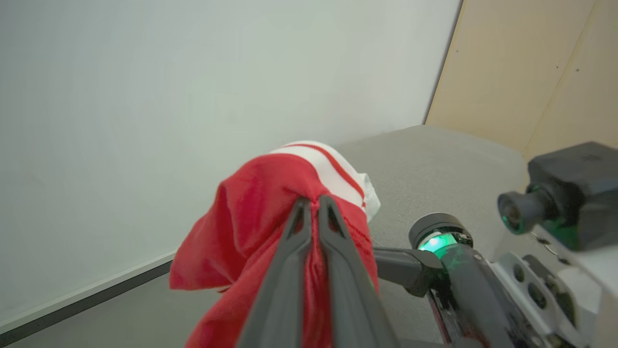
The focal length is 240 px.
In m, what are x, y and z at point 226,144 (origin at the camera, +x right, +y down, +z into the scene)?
(-0.236, -0.114, 0.667)

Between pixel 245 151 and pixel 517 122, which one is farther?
pixel 517 122

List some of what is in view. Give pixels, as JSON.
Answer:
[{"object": "clothing", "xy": [251, 217]}]

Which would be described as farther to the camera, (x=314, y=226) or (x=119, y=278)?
(x=119, y=278)

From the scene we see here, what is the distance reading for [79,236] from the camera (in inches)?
19.87

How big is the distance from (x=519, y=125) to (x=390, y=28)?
2.508 ft

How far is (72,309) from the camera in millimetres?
541

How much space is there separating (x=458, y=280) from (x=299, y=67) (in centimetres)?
74.4

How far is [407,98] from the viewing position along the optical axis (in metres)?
1.296

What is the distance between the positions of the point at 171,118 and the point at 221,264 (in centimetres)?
54.1

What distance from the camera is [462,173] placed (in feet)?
2.255

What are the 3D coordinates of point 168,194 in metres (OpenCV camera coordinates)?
(-0.368, 0.025, 0.610)

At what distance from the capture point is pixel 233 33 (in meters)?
0.565

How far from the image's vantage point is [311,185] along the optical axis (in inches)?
4.19

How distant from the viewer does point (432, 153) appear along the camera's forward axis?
828 mm

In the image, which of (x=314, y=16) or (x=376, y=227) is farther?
(x=314, y=16)

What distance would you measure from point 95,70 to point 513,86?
146.5 cm

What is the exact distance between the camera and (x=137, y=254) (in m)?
0.613
